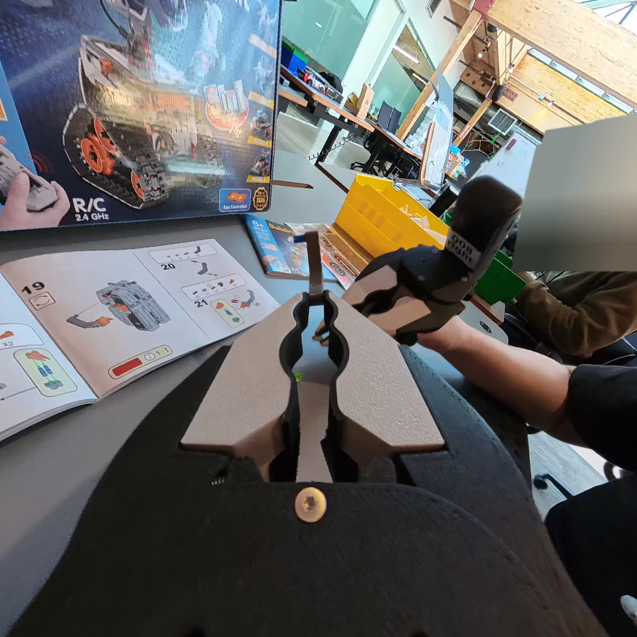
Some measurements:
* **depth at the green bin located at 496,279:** 29 inches
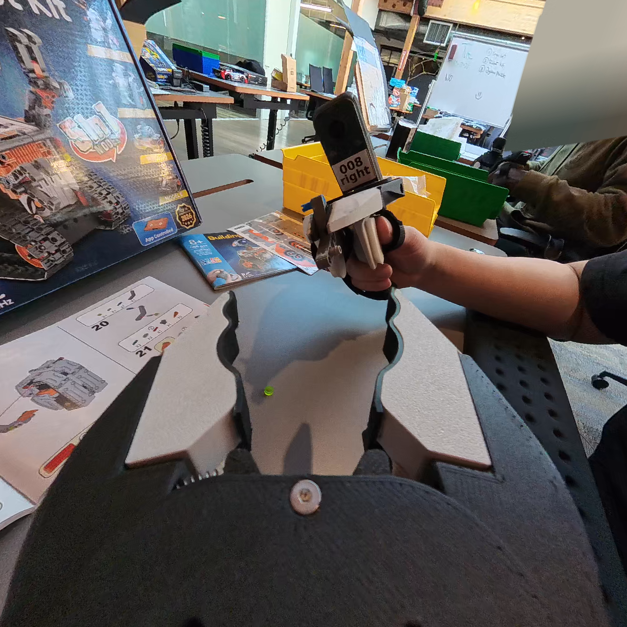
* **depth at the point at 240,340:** 10 inches
